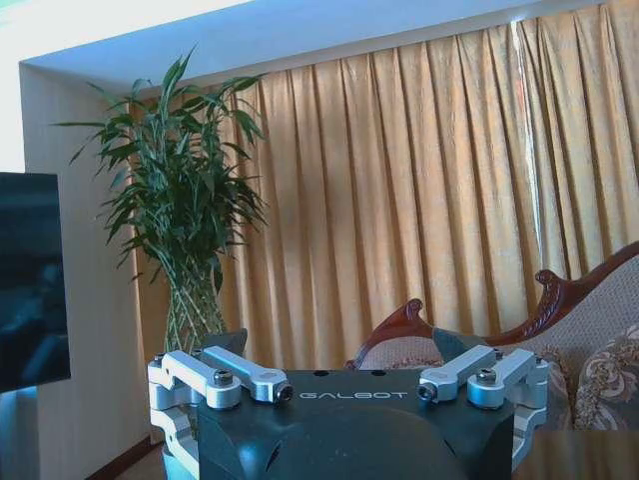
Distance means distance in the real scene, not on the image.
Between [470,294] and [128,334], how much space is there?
6.975ft

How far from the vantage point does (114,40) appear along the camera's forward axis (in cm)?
188.3

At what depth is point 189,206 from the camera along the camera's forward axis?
5.811 ft

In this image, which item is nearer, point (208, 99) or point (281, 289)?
point (208, 99)

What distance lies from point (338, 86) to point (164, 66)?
101.3 cm

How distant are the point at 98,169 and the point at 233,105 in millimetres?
921

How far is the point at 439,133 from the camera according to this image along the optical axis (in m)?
2.287

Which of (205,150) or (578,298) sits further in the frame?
(205,150)

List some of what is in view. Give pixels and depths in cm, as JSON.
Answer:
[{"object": "leafy bamboo plant", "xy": [191, 231], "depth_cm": 176.7}]

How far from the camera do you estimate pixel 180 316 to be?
1806 millimetres

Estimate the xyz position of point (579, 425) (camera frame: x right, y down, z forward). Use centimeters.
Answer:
(88.6, 61.7, 133.6)

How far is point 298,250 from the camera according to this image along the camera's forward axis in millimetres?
2450

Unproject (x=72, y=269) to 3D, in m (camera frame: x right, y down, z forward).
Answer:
(-1.364, 0.133, 2.147)

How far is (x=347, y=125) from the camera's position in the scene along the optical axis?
2410 mm

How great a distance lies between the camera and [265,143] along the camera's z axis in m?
2.512

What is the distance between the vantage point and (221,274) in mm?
2031

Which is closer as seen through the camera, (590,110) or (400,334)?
(400,334)

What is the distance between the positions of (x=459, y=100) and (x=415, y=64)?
13.50 inches
